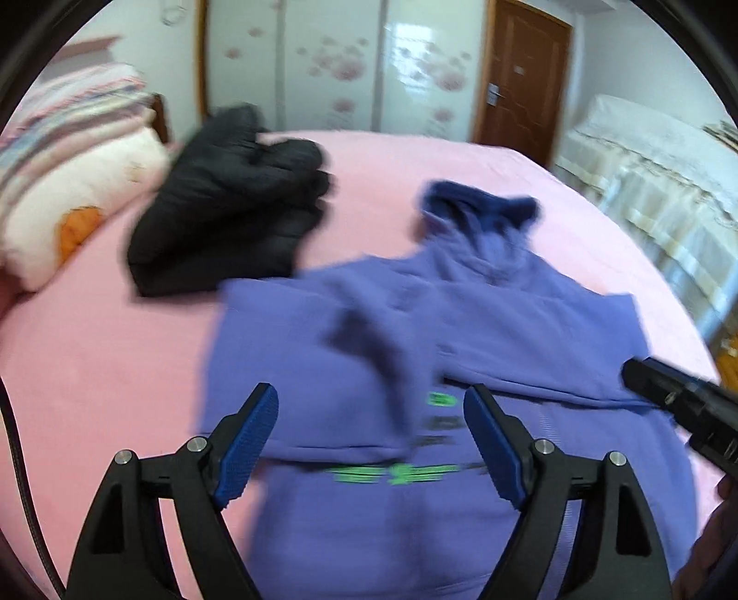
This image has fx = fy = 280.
Does the spot at pixel 371,383 or the spot at pixel 514,421 sit farther from the camera? The spot at pixel 371,383
Does the spot at pixel 244,169 or the spot at pixel 268,152 sit farther from the camera? The spot at pixel 268,152
Does the spot at pixel 518,317 or the spot at pixel 239,536 sit farther from the camera? The spot at pixel 518,317
How far does the spot at pixel 229,486 lie from the point of view of this shot? A rough figure will do. Around 62 millimetres
how far the spot at pixel 514,421 from the spot at pixel 229,486
A rough figure will do. Around 94 millimetres
